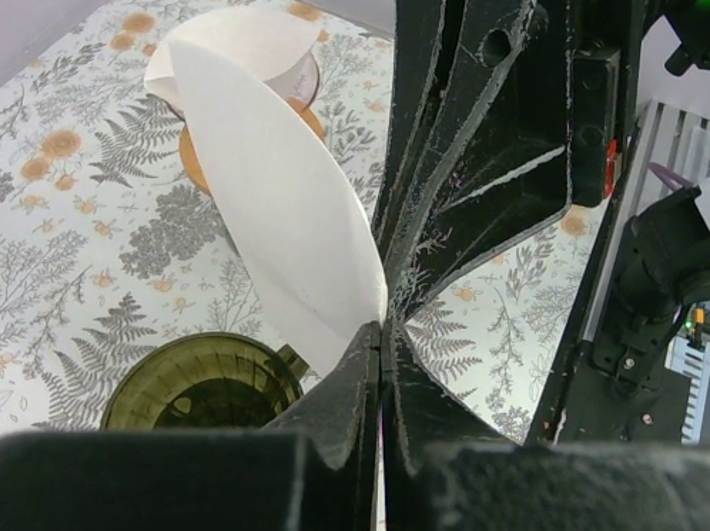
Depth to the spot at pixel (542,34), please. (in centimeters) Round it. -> 15 centimeters
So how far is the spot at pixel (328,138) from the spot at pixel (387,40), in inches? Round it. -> 8 inches
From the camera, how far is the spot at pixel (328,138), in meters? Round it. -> 0.67 meters
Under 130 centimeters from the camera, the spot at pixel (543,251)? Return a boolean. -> true
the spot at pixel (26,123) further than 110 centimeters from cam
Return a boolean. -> false
